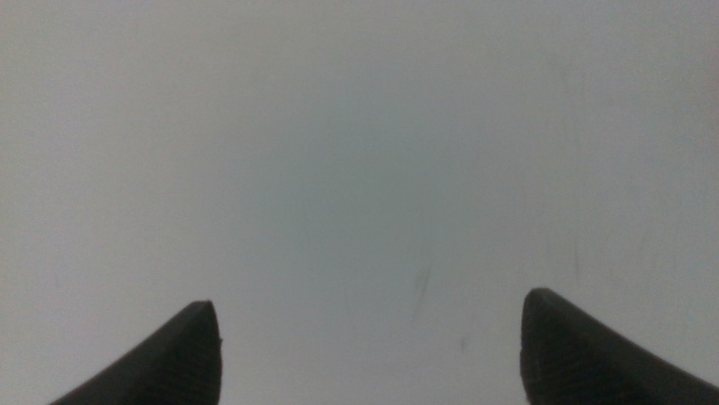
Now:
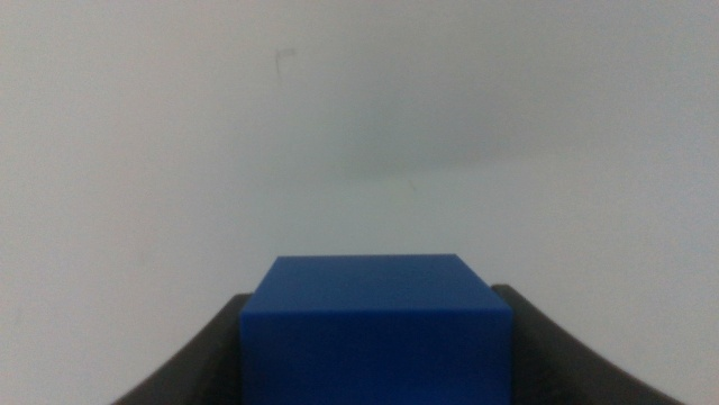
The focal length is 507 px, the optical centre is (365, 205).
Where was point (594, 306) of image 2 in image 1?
out of view
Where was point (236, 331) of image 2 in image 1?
on the gripper
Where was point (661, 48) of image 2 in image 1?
out of view
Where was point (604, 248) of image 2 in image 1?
out of view
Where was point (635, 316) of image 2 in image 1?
out of view
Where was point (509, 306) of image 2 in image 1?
on the gripper
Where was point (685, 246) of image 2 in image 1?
out of view
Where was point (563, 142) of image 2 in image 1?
out of view
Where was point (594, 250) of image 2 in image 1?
out of view
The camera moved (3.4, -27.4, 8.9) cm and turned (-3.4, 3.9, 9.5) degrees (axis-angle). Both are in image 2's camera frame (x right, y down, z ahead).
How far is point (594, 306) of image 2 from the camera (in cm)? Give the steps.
Same point in image 1: out of view, so can't triangulate
Depth by eye ≈ 23.5 cm
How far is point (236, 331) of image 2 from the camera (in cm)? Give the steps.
Same point in image 1: it moves with the camera, so can't triangulate
Depth by eye ≈ 10.0 cm
